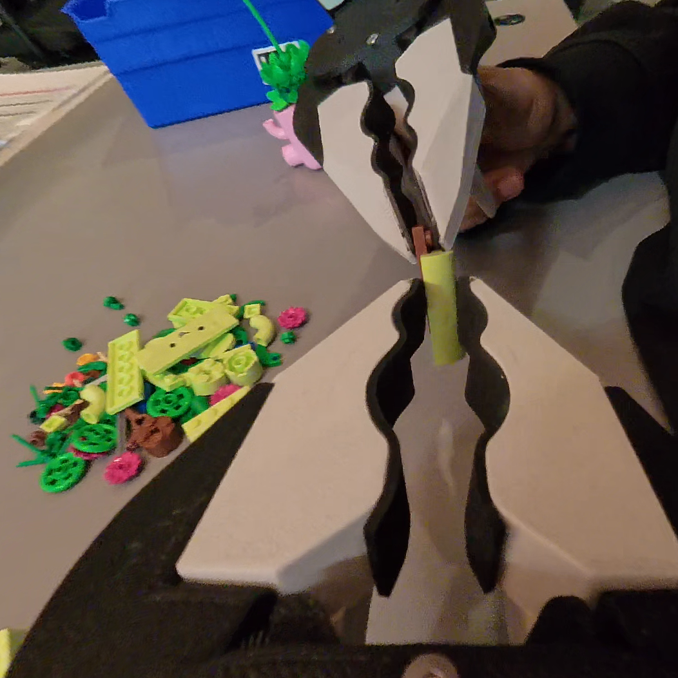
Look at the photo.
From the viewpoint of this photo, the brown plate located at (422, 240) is 147 mm away.
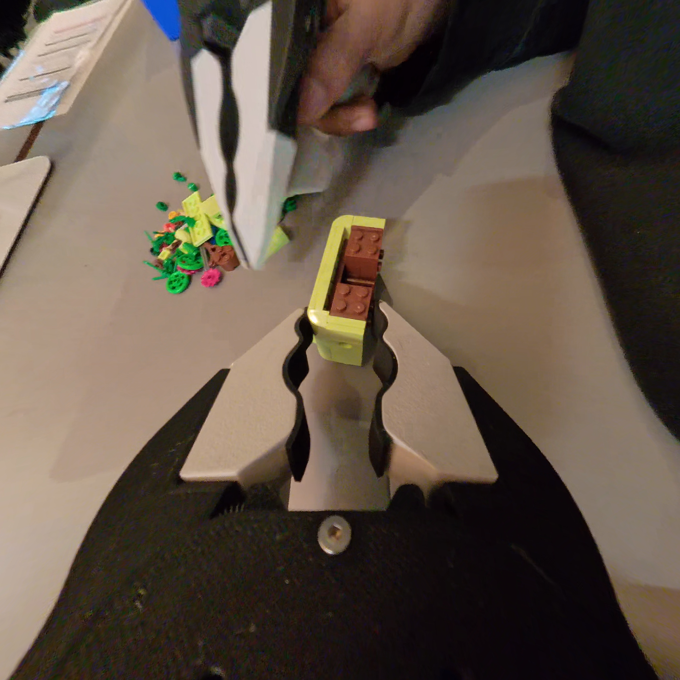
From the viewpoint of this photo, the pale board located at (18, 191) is 316 mm away.
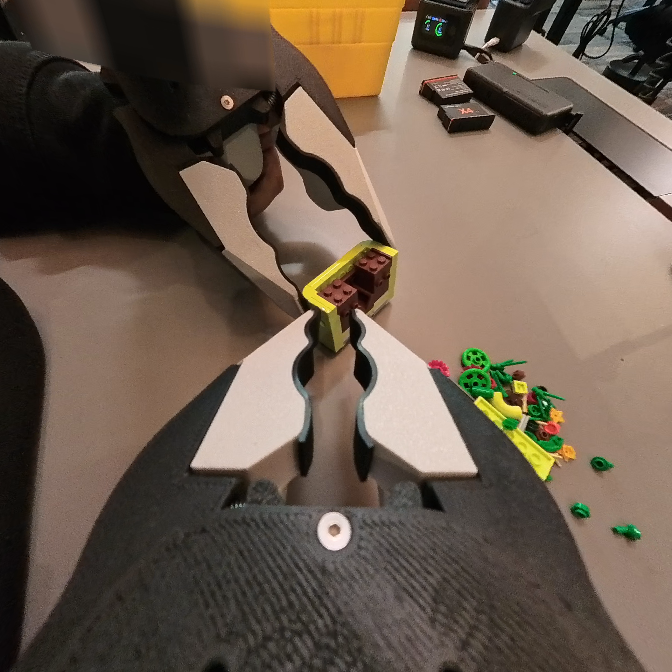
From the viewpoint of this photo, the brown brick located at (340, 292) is 164 mm away.
